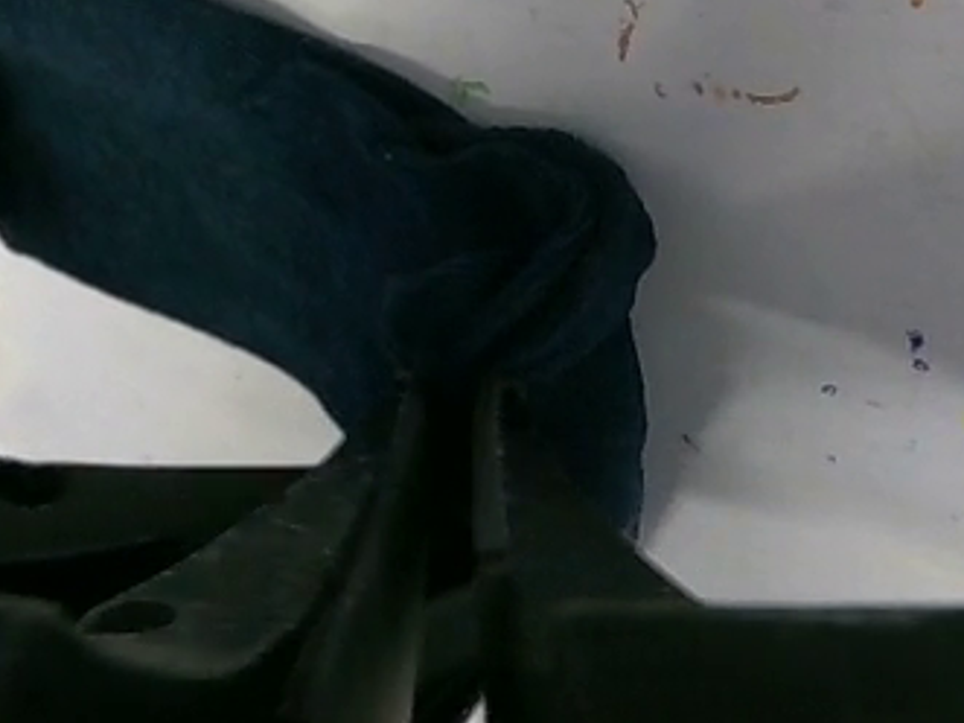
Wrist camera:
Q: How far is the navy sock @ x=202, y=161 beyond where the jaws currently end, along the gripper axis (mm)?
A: 55
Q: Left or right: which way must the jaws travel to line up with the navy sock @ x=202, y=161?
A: left
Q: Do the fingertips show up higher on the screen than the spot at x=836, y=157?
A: no
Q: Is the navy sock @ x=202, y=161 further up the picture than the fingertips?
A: yes
